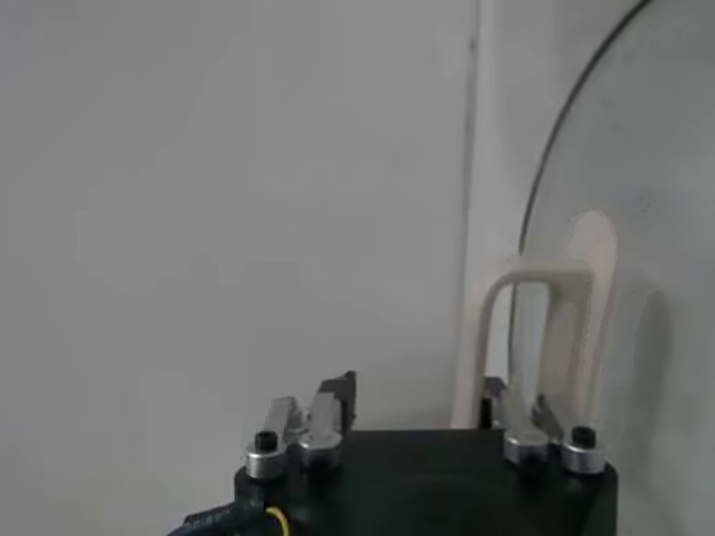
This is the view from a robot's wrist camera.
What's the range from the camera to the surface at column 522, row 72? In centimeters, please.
32.7 centimeters
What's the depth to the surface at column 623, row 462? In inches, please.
7.9 inches
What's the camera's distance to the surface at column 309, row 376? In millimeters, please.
540 millimeters
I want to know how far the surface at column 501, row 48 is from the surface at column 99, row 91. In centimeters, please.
36.0 centimeters
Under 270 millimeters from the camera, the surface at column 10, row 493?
No
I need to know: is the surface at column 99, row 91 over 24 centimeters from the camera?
Yes
